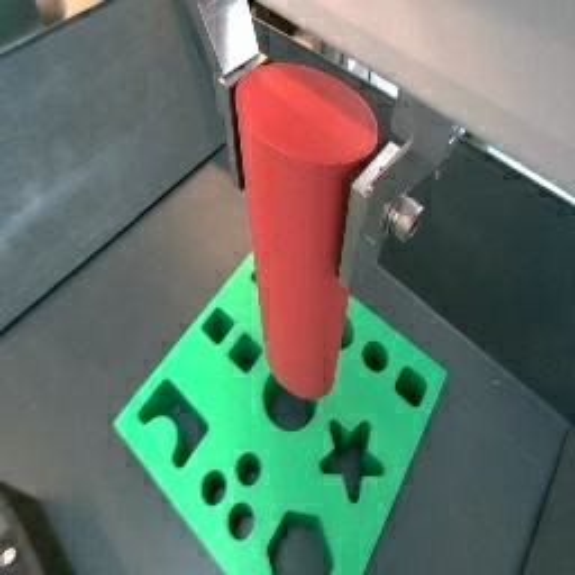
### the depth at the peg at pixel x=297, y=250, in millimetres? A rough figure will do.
136mm

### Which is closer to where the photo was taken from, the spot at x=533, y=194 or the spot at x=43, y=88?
The spot at x=533, y=194

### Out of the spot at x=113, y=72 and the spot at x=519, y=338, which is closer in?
The spot at x=519, y=338

